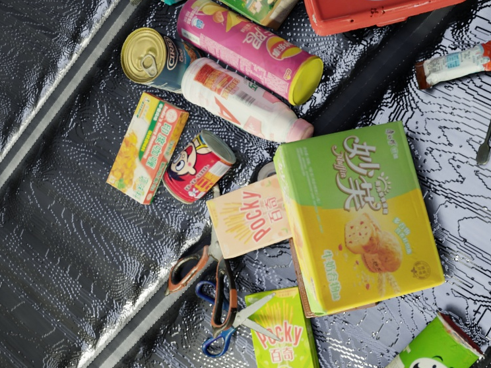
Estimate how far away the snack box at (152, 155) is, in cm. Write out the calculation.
Opposite edges: (166, 102), (126, 195)
Real span ~ 15.6 cm
Span in the image = sqrt((166 - 126)**2 + (195 - 102)**2) = 101 px
Focal length ~ 610 px
Depth = focal length * real span / span in the image = 610 * 15.6 / 101 = 94.2 cm
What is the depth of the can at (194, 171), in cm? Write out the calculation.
Opposite edges: (223, 141), (171, 195)
Real span ~ 10.9 cm
Span in the image = sqrt((223 - 171)**2 + (195 - 141)**2) = 75 px
Depth = focal length * real span / span in the image = 610 * 10.9 / 75 = 88.7 cm
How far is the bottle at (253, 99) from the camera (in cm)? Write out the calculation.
Opposite edges: (185, 70), (308, 138)
Real span ~ 19.4 cm
Span in the image = sqrt((308 - 185)**2 + (138 - 70)**2) = 141 px
Depth = focal length * real span / span in the image = 610 * 19.4 / 141 = 83.9 cm
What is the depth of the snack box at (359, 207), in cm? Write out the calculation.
Opposite edges: (332, 133), (374, 303)
Real span ~ 21.4 cm
Span in the image = sqrt((374 - 332)**2 + (303 - 133)**2) = 175 px
Depth = focal length * real span / span in the image = 610 * 21.4 / 175 = 74.6 cm
